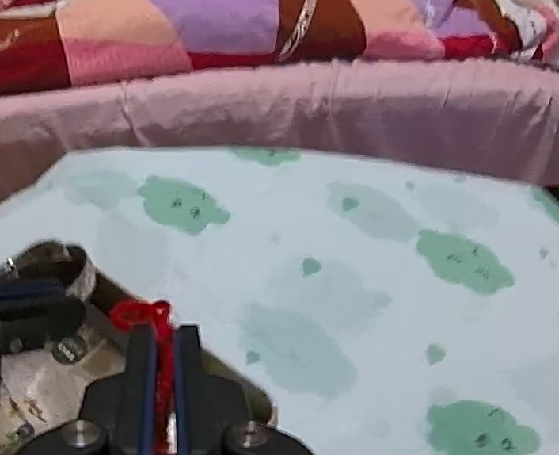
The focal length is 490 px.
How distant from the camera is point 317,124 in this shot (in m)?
0.849

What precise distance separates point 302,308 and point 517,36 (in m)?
1.075

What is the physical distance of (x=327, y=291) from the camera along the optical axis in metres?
0.279

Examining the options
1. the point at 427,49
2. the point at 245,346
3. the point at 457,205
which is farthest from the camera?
the point at 427,49

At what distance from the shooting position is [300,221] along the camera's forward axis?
1.038ft

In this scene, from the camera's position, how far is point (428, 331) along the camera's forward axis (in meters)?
0.263

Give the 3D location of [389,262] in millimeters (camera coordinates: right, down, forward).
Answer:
(69, 22, 297)

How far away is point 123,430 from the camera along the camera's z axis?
0.076 meters

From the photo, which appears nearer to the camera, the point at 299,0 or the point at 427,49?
the point at 299,0

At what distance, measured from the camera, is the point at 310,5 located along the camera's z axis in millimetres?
851

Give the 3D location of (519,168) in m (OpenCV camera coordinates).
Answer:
(0.585, -0.132, 1.057)

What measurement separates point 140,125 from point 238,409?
731 millimetres

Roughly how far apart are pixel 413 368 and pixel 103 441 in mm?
206

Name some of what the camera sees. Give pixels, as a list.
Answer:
- red knotted cord [143,312]
- bangle [56,261]

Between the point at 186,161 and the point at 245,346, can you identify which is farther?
the point at 186,161

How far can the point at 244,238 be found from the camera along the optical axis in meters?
0.302

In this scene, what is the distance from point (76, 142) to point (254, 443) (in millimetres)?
757

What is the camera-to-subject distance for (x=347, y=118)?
2.824ft
